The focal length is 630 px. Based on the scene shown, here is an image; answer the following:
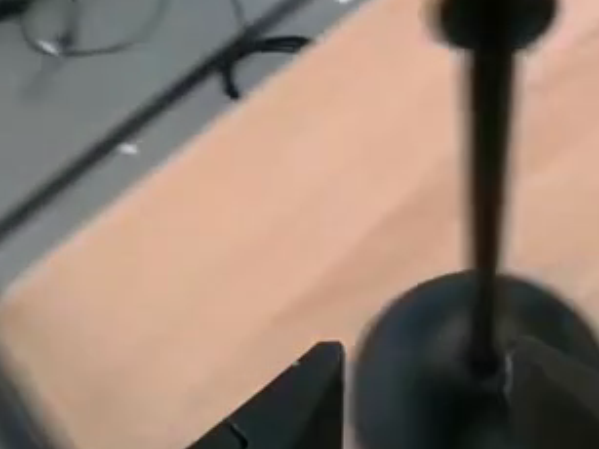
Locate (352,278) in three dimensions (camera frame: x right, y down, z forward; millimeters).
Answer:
(16, 16, 186)

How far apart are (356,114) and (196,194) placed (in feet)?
0.20

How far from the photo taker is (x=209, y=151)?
0.738 ft

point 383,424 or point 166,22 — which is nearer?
point 383,424

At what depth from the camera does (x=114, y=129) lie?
5.482 feet

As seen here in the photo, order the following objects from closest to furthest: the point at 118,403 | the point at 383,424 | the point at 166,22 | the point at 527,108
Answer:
the point at 383,424
the point at 118,403
the point at 527,108
the point at 166,22

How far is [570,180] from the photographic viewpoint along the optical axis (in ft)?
0.61

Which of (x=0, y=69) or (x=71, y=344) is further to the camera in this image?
(x=0, y=69)

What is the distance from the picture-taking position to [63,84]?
1.82m

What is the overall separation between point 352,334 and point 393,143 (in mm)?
69

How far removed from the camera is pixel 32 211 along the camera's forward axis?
5.221 ft

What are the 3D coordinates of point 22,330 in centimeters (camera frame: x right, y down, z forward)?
(-8.5, 3.3, 20.3)

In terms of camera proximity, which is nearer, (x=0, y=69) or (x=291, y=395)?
(x=291, y=395)

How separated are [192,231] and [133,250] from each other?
0.02 m

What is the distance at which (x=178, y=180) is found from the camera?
0.22 meters

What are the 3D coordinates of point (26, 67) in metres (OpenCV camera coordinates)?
(-0.775, -0.448, 1.902)

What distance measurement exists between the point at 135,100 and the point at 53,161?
0.26 m

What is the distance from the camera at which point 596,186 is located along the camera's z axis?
184 millimetres

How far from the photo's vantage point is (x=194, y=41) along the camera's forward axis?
5.860ft

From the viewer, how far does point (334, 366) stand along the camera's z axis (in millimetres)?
93

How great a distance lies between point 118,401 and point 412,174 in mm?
111

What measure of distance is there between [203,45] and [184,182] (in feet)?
5.35

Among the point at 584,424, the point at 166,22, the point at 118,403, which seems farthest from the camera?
the point at 166,22
